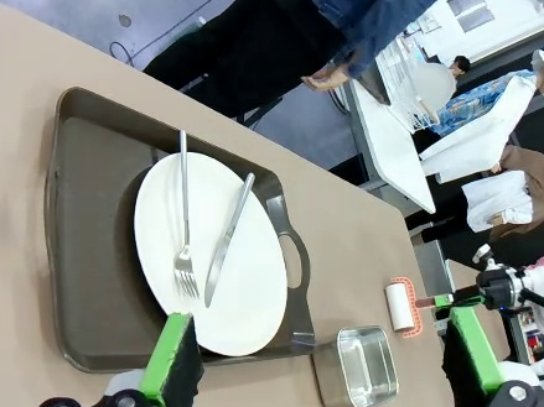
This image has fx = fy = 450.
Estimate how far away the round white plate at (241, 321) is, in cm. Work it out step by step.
Real span ≈ 25.0 cm
Edge pixels: (163, 160), (258, 349)
Apparent span = √((258 − 163)² + (349 − 160)²) = 212 px
Depth = focal length × real span / apparent span = 450 × 25.0 / 212 = 53.1 cm
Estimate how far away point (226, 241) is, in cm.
55.2
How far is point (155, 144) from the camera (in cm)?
51.5
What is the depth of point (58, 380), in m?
0.31
